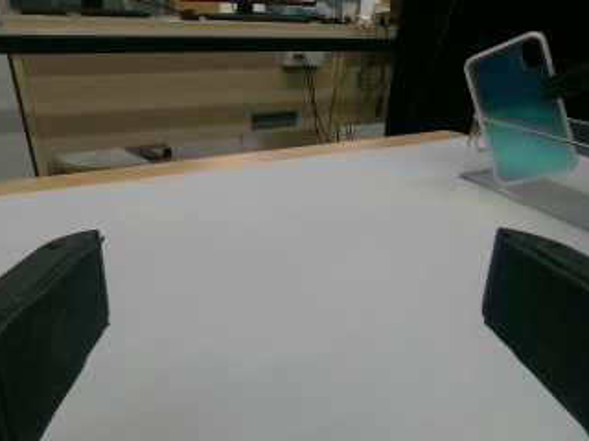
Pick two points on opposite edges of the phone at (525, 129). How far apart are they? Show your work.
Real size ≈ 14.0 cm
Edges: (502, 45), (538, 176)
Size in pixels = √((538 - 502)² + (176 - 45)²) = 136 px
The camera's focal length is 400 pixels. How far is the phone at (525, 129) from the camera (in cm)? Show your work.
Depth = focal length · real size / size in pixels = 400 · 14.0 / 136 = 41.2 cm
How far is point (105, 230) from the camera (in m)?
0.330
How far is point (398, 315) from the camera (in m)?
0.250
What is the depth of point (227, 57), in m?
1.431
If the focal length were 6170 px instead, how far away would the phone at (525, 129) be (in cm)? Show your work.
Depth = focal length · real size / size in pixels = 6170 · 14.0 / 136 = 635.1 cm
